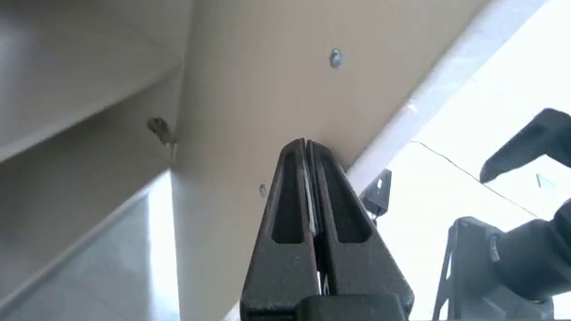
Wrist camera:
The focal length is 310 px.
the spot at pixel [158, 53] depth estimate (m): 0.46
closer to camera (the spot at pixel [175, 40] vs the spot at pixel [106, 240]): spot at pixel [175, 40]
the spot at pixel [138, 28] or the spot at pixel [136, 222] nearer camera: spot at pixel [138, 28]
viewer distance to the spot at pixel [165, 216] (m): 0.71
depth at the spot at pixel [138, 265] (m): 0.63
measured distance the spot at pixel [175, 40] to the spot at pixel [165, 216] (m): 0.42
